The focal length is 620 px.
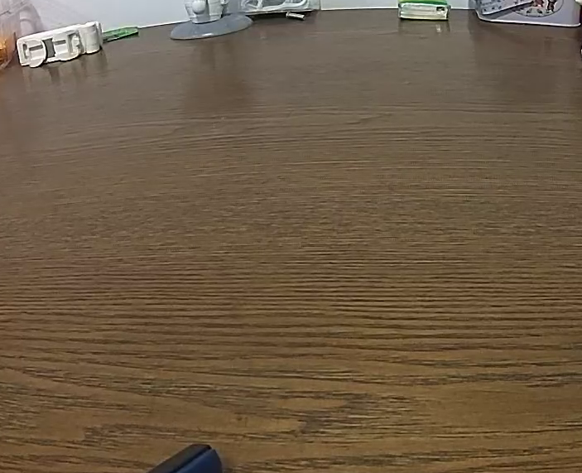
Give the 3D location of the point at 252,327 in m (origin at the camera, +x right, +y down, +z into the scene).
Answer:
(-0.013, 0.031, 0.211)

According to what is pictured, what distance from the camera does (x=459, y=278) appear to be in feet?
0.724

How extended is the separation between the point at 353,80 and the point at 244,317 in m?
0.258

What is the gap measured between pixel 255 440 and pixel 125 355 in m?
0.063

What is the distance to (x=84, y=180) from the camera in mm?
335

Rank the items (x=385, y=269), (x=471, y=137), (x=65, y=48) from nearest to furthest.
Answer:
(x=385, y=269), (x=471, y=137), (x=65, y=48)

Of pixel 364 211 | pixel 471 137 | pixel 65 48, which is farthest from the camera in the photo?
pixel 65 48

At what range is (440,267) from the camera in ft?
0.747

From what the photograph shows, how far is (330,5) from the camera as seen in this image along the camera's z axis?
67.3cm

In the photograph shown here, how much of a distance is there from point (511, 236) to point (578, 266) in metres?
0.032

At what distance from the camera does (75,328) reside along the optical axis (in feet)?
0.734

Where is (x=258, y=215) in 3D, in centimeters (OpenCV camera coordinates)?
(-1.5, -0.9, 27.7)

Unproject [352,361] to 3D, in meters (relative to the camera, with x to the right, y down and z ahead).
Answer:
(0.019, 0.039, 0.191)

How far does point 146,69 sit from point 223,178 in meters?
0.256

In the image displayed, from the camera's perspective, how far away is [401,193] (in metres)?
0.280

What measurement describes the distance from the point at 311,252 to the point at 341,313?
0.133 ft

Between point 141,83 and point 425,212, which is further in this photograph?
point 141,83

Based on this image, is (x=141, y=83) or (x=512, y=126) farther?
(x=141, y=83)

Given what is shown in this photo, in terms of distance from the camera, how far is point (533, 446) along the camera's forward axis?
0.501ft

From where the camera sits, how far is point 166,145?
0.362 metres

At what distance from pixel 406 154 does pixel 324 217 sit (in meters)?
0.072

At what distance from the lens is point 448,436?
0.160 m

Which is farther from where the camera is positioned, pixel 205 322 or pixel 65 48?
pixel 65 48
